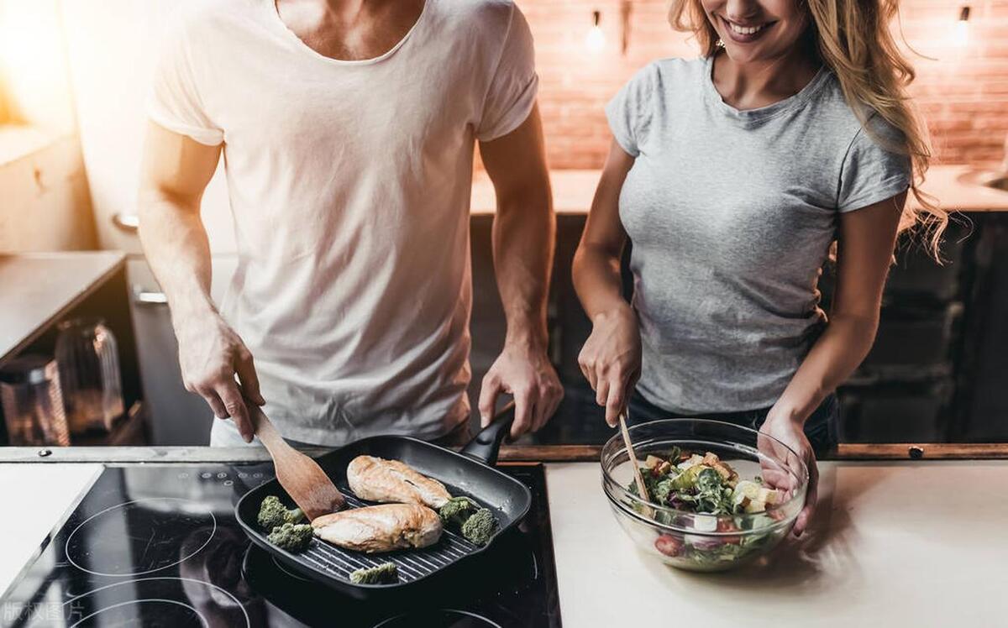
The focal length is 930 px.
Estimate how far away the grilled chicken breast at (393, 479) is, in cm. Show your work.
Edges: (346, 475), (451, 495)
True size ≈ 13.5 cm
Apparent size = √((451 − 346)² + (495 − 475)²) = 107 px
Distance = focal length × true size ÷ apparent size = 930 × 13.5 ÷ 107 = 117.3 cm
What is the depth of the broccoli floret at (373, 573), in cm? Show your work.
Edges: (350, 579), (398, 570)
True size ≈ 5.3 cm
Apparent size = √((398 − 350)² + (579 − 570)²) = 49 px
Distance = focal length × true size ÷ apparent size = 930 × 5.3 ÷ 49 = 100.6 cm
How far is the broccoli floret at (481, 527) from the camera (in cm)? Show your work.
Edges: (491, 511), (468, 541)
True size ≈ 4.4 cm
Apparent size = √((491 − 468)² + (541 − 511)²) = 38 px
Distance = focal length × true size ÷ apparent size = 930 × 4.4 ÷ 38 = 107.7 cm
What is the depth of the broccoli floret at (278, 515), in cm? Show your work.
Edges: (257, 516), (305, 516)
True size ≈ 5.7 cm
Apparent size = 305 − 257 = 48 px
Distance = focal length × true size ÷ apparent size = 930 × 5.7 ÷ 48 = 110.4 cm
